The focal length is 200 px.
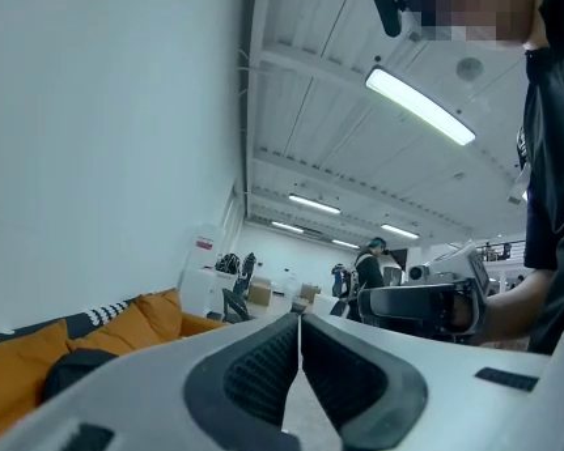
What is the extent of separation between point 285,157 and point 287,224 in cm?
200.8

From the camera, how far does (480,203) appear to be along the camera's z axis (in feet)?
8.054

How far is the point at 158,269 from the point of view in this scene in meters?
1.337

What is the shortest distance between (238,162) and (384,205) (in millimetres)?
2850

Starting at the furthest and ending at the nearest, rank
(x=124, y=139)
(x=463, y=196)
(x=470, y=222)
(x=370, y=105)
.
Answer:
1. (x=470, y=222)
2. (x=463, y=196)
3. (x=370, y=105)
4. (x=124, y=139)

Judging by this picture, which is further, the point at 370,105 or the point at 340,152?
the point at 340,152

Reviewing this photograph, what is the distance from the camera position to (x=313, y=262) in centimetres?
500.8

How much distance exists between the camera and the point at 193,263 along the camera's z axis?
6.179 ft

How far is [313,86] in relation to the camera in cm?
173.6

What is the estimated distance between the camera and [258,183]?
4312mm

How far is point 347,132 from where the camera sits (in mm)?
2200

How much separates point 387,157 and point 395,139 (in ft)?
1.241

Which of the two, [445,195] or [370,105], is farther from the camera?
[445,195]

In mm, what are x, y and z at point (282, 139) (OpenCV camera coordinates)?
(-11, -1237, 2683)

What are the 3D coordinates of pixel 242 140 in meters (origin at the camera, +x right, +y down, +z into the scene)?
(-0.602, -1.278, 2.817)

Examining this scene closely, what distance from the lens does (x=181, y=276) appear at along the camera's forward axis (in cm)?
182.1

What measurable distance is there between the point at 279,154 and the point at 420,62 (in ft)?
7.532
